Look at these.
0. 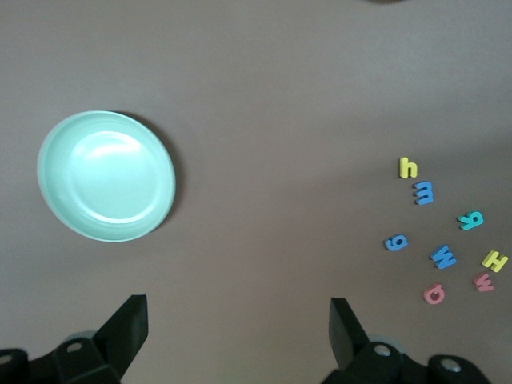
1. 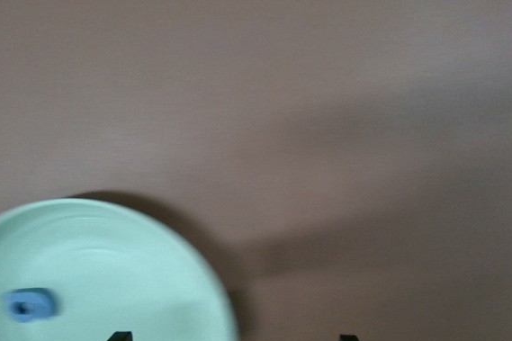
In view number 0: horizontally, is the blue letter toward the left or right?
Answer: right
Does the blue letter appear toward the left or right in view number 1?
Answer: left
